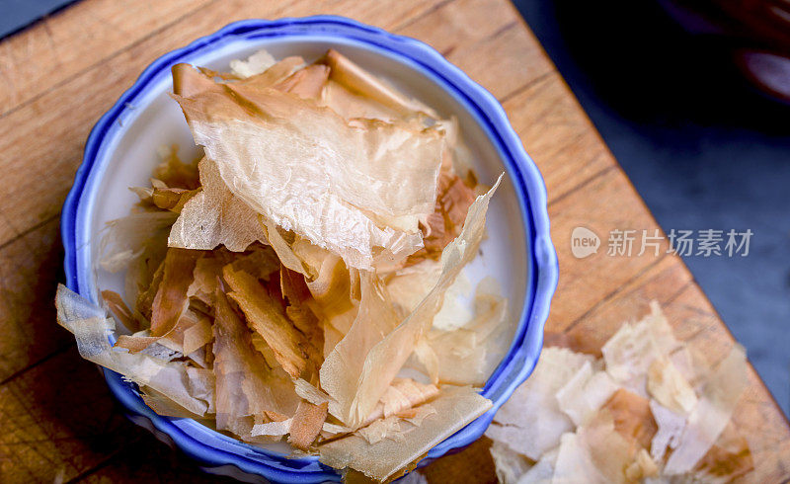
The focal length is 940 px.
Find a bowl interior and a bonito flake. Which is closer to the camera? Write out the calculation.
Bowl interior: pixel (170, 129), depth ≈ 23.8 cm
Bonito flake: pixel (317, 167), depth ≈ 21.4 cm
Compare the depths: 21.4 < 23.8
Answer: bonito flake
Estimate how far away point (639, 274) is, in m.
0.274
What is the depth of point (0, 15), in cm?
28.9
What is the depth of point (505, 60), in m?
0.274
